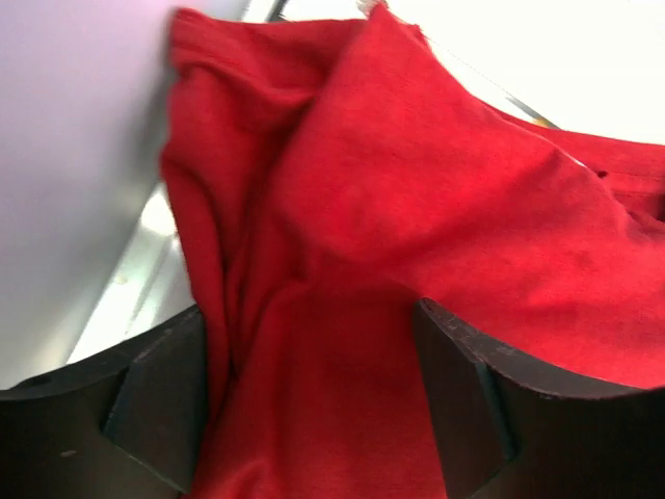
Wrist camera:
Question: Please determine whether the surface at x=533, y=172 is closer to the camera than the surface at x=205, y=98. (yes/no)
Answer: no

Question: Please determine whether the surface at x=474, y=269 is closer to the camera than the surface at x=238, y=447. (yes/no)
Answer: no

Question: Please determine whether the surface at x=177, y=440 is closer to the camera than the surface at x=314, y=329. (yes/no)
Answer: yes

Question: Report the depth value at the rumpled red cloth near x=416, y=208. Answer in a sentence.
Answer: It's 13.8 centimeters away.

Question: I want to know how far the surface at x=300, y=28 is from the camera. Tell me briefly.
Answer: Maybe 13.8 centimeters.

